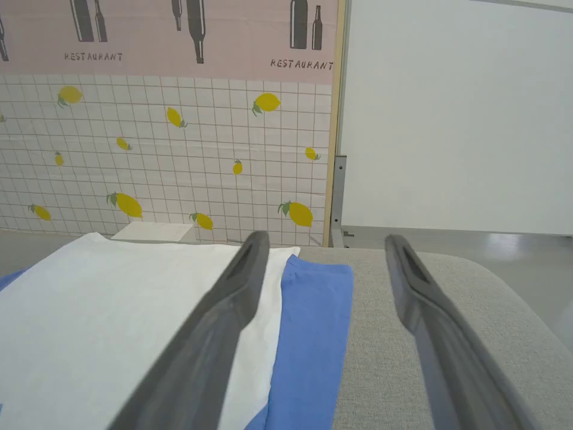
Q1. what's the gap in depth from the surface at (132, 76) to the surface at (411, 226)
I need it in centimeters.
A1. 27.5 centimetres

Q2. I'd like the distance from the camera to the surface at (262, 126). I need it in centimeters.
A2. 89.8 centimetres

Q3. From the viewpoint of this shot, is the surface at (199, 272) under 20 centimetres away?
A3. no

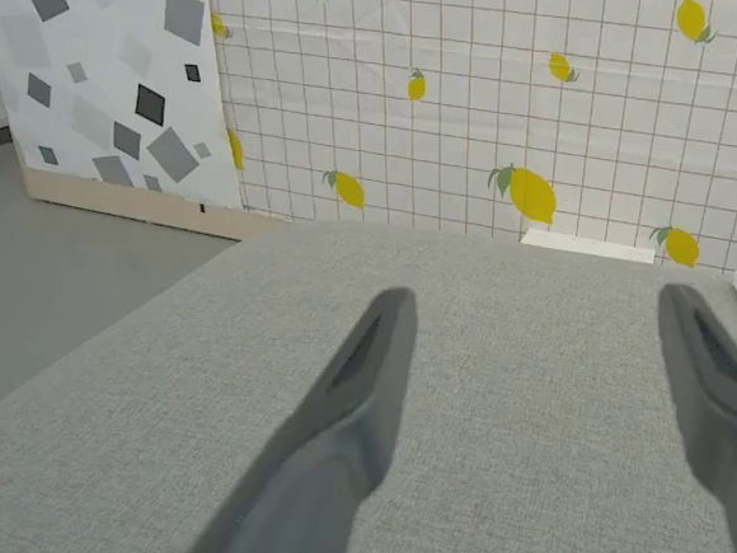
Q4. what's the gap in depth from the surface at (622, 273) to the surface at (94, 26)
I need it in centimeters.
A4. 77.1 centimetres

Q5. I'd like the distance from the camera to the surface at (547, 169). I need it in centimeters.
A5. 98.9 centimetres

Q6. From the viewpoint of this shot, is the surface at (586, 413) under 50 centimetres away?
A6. yes

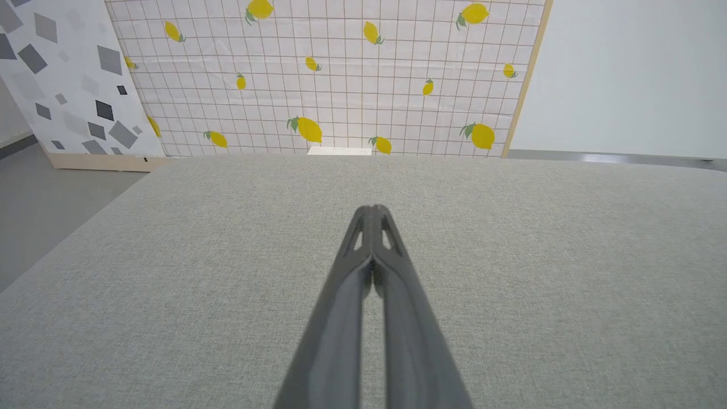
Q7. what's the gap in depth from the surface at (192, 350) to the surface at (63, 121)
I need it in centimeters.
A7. 78.4 centimetres

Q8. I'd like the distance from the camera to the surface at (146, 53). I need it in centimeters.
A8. 85.4 centimetres

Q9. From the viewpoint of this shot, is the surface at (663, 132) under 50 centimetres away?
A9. no

